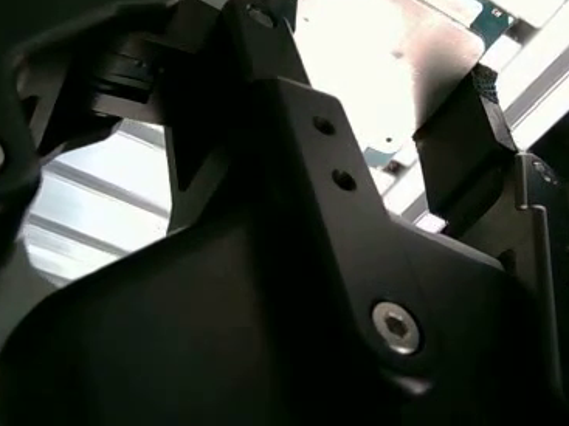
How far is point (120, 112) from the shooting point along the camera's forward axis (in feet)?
0.39

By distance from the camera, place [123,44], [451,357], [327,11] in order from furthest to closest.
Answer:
[327,11] > [123,44] > [451,357]

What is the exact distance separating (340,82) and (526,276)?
0.243 feet

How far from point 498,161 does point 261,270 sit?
81mm

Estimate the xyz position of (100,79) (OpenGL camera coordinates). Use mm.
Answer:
(-33, 24, -111)

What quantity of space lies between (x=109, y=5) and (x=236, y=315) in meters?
0.06

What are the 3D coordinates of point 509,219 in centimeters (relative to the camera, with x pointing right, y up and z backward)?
(4.3, -0.1, -11.5)

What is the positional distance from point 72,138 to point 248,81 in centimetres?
3.9

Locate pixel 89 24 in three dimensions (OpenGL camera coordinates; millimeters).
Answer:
(-29, 29, -93)

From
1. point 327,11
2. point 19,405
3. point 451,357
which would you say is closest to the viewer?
point 19,405

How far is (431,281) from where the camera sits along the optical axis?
0.294ft

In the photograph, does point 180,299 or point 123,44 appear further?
point 123,44

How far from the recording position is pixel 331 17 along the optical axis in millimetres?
142

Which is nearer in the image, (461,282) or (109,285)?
(109,285)

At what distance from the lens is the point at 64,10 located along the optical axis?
0.09 metres

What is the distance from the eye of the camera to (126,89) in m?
0.11

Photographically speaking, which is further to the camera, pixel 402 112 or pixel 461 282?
pixel 402 112

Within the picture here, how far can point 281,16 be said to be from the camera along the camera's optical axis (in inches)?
4.70

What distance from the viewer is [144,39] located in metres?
0.11

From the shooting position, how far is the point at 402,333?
7.0cm

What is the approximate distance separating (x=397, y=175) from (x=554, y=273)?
182 mm

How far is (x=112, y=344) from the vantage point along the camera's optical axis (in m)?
0.06

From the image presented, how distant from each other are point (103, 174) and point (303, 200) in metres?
0.21
